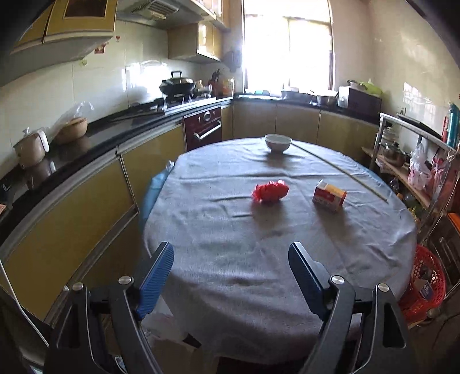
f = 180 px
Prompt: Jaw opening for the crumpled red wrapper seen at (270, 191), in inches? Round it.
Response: Close to 2 inches.

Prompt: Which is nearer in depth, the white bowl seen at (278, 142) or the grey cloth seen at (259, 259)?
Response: I'd say the grey cloth.

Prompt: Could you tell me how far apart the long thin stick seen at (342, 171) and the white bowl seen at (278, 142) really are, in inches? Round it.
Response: ~11 inches

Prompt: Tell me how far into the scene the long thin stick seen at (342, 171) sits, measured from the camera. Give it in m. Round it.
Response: Maybe 0.58 metres.

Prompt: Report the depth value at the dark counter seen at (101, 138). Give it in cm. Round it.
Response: About 45 centimetres from the camera.

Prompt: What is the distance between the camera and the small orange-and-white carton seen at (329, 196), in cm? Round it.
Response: The camera is 39 centimetres from the small orange-and-white carton seen at (329, 196).

